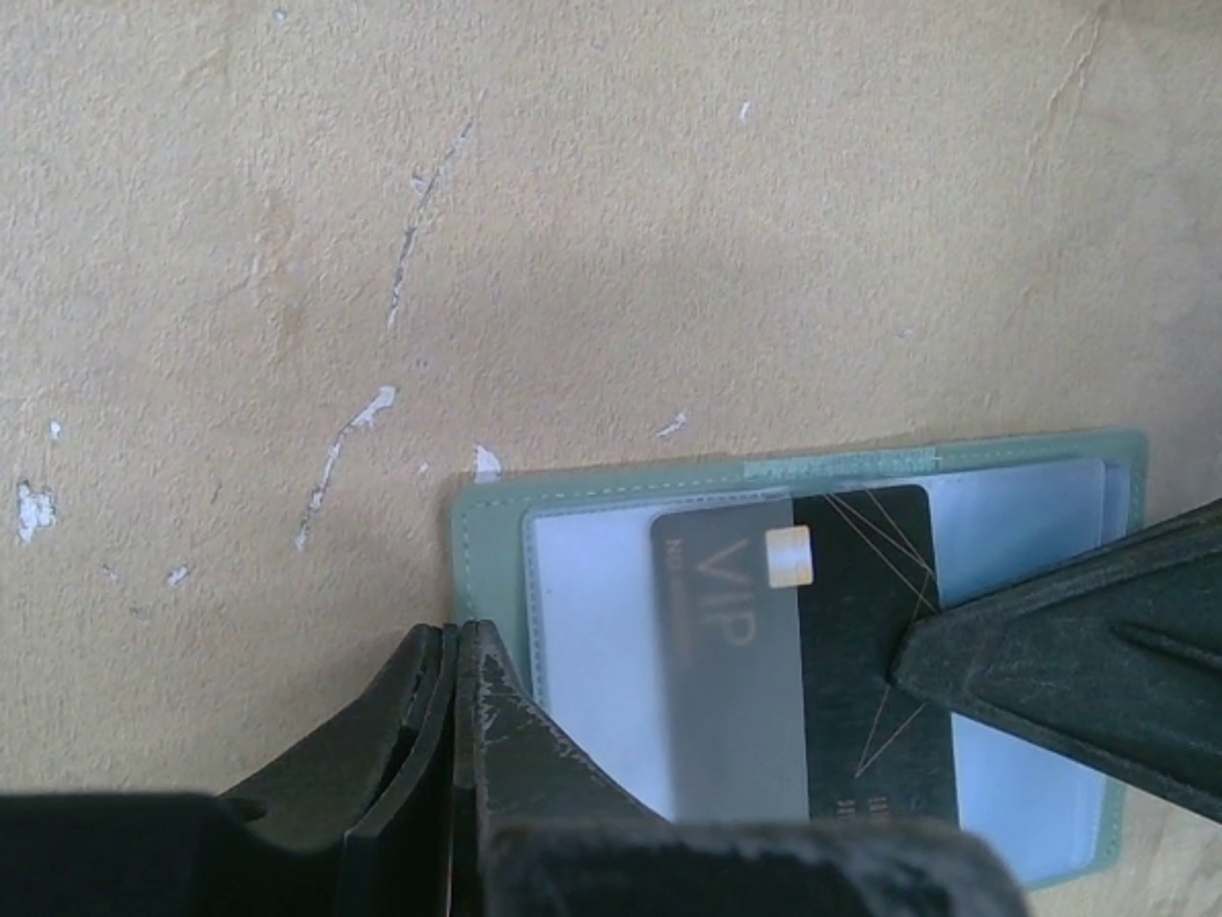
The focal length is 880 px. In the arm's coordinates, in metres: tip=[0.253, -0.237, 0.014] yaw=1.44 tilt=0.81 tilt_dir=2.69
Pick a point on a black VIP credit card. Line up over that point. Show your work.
Black VIP credit card: pixel (794, 577)
Going straight down, the gripper lands at: (448, 635)
Gap right in the image ≈ 0.068 m
Gap up in the image ≈ 0.007 m
Image right, in the arm's axes = (cos(yaw), sin(yaw)) = (cos(1.44), sin(1.44)) = (0.130, 0.991)
Image up, in the arm's axes = (-sin(yaw), cos(yaw)) = (-0.991, 0.130)
Move = gap right × image right + gap up × image up = 0.068 × (0.130, 0.991) + 0.007 × (-0.991, 0.130) = (0.002, 0.068) m
New position = tip + move = (0.253, -0.237) + (0.002, 0.068) = (0.255, -0.169) m
Length of the move = √(0.002² + 0.068²) = 0.068 m
Lined up to begin with (within 0.02 m)? 0.068 ≥ 0.02, so no
